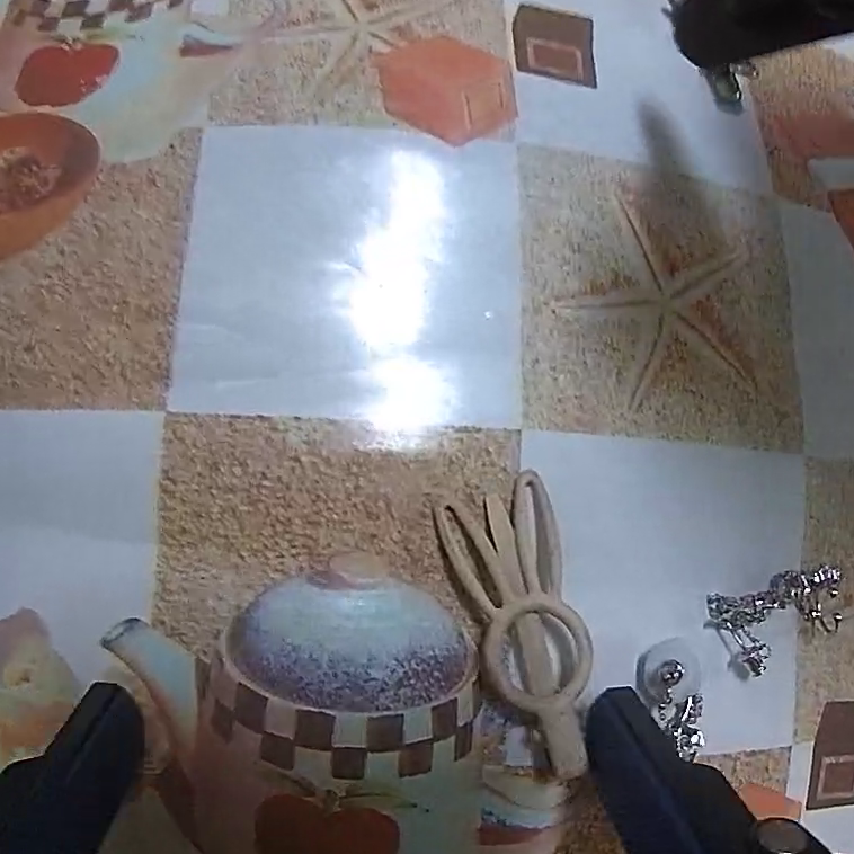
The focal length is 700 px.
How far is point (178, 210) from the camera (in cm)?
12.9
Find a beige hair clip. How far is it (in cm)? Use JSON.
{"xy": [521, 611], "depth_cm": 12.4}
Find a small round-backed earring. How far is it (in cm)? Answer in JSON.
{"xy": [667, 670], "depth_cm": 12.4}
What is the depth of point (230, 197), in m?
0.129
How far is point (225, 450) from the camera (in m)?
0.126
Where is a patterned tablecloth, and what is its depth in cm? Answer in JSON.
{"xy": [353, 281], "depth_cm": 12.8}
